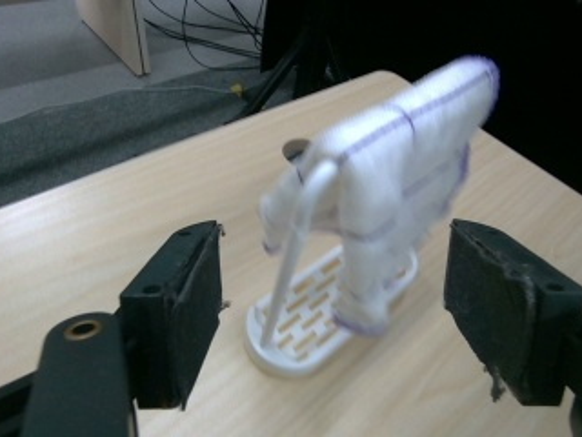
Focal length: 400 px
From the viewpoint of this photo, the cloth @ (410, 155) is 17 cm away.
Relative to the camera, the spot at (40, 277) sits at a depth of 31 cm.
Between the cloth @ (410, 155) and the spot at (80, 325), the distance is 14 cm.
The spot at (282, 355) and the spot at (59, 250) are 20 cm apart.
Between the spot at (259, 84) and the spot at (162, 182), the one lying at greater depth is the spot at (259, 84).
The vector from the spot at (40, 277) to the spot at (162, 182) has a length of 13 cm.
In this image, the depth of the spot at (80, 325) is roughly 7 cm.
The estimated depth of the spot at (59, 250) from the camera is 33 cm.
